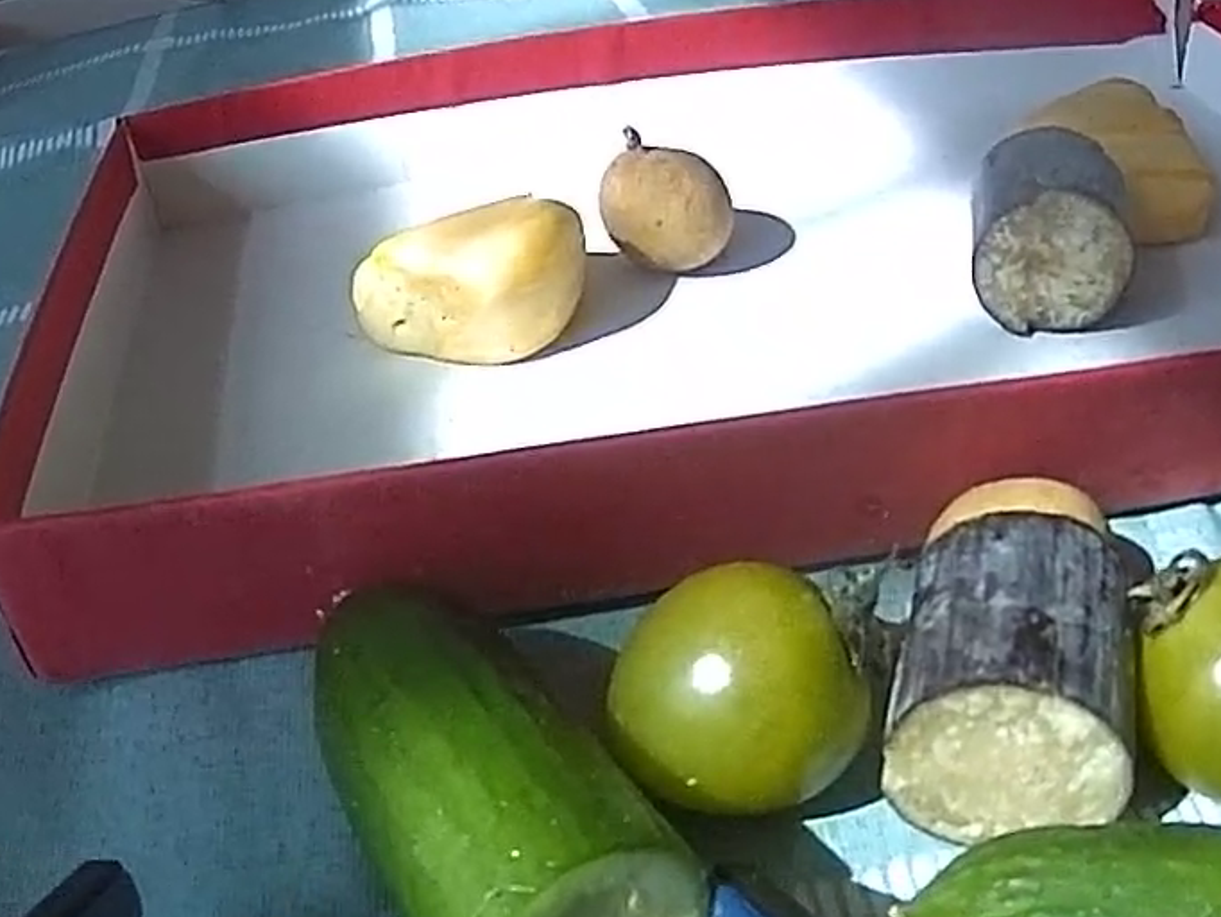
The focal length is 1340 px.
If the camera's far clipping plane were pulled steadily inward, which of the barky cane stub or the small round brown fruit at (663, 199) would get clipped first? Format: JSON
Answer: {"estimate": "the small round brown fruit"}
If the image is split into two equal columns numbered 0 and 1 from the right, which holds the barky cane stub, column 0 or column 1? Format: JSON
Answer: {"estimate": "column 0"}
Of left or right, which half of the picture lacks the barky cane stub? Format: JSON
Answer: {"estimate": "left"}
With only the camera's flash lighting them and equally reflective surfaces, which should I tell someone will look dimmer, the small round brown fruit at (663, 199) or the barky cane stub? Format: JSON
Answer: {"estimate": "the small round brown fruit"}
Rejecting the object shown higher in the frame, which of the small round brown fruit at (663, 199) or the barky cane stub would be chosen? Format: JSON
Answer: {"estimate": "the barky cane stub"}
